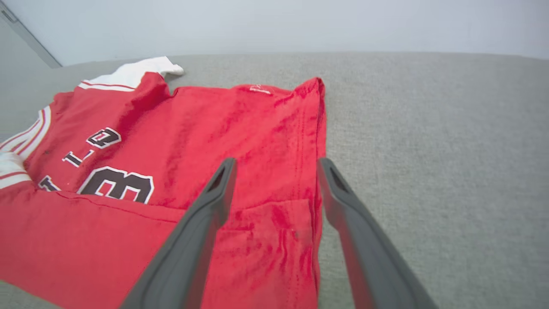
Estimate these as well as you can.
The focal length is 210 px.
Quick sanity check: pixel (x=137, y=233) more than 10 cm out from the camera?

yes

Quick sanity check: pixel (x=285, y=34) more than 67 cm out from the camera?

no

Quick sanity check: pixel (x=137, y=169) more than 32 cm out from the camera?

no

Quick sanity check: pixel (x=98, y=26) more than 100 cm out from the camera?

no

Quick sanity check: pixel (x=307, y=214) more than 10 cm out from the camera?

yes

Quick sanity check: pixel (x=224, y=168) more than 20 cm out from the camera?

no

